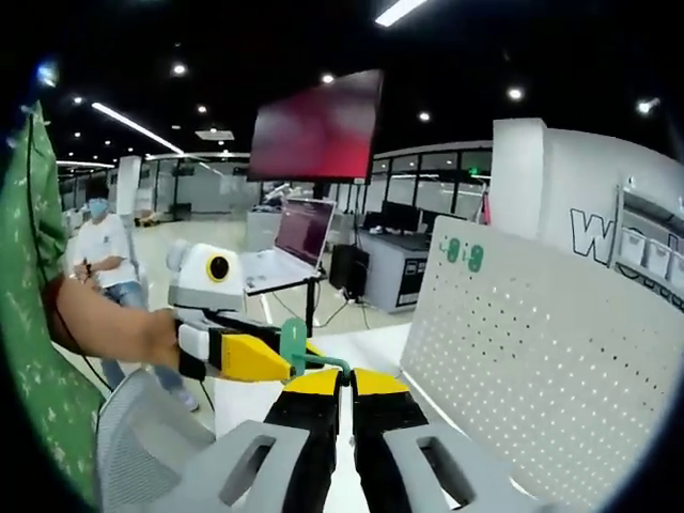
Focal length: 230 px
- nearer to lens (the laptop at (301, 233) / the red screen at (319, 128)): The red screen.
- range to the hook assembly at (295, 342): 0.13m.
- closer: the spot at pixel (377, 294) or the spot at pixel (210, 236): The spot at pixel (377, 294).
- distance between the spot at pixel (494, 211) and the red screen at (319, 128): 2.40m.
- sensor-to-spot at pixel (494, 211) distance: 2.16m.
